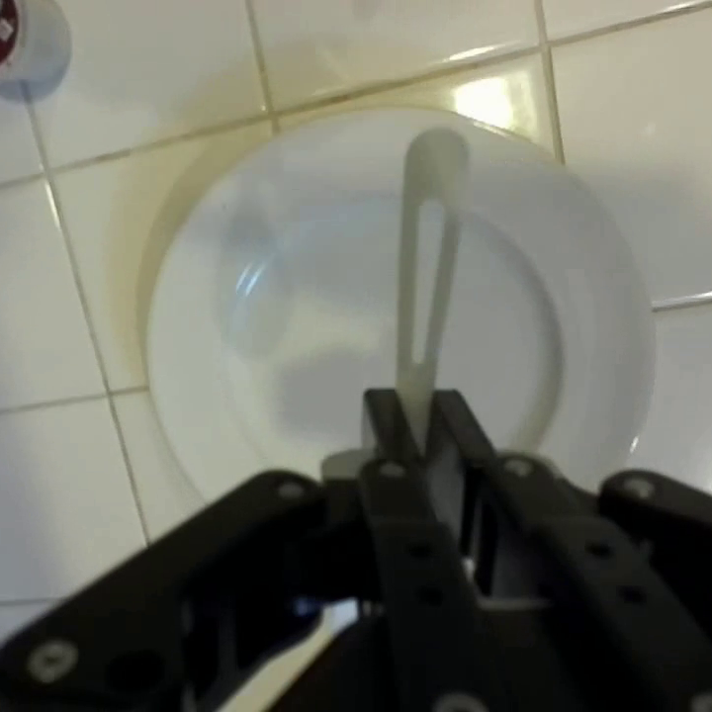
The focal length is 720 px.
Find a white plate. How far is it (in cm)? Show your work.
Pixel: (272, 319)
Edges: (151, 308), (644, 291)
Span in pixels = √((644 - 151)² + (308 - 291)²) = 493 px
Actual span ≈ 20.7 cm
Depth = focal length · actual span / span in pixels = 720 · 20.7 / 493 = 30.2 cm
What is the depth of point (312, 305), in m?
0.32
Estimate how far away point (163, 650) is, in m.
0.09
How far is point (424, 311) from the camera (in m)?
0.18
